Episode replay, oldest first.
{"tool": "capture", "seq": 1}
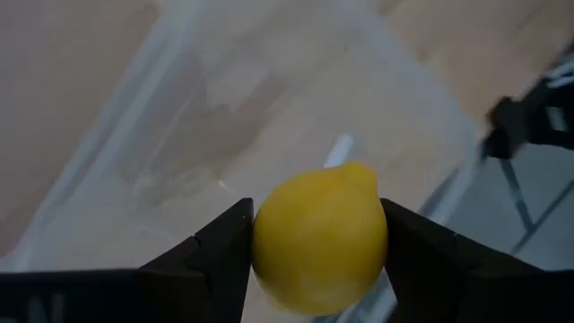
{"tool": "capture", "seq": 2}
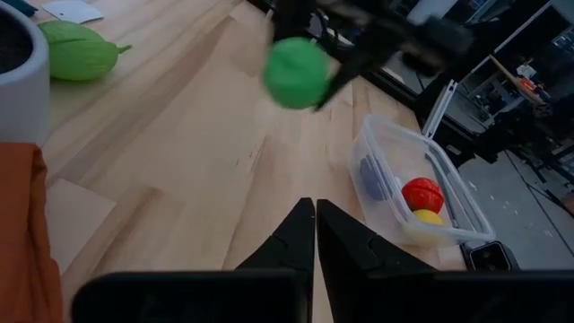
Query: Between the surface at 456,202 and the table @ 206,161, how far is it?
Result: 37.0 cm
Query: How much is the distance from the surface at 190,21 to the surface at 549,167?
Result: 566.7 cm
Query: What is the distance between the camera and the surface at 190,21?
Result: 43.8 cm
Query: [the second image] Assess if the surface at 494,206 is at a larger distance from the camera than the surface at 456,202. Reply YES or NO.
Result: YES
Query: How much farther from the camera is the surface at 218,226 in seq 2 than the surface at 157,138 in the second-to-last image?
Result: 8.6 cm
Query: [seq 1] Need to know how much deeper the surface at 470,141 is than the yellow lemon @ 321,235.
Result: 17.9 cm
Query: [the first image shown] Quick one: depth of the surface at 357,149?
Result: 21.7 cm
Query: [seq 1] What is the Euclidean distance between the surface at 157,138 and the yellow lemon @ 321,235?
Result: 12.0 cm
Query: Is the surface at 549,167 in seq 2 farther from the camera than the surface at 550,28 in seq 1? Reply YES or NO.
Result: YES
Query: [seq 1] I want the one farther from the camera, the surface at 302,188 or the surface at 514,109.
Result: The surface at 514,109
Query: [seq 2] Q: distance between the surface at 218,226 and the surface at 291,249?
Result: 19.6 cm
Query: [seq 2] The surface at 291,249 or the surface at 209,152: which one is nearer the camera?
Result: The surface at 291,249
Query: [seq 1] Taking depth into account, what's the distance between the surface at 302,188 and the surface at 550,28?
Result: 32.5 cm
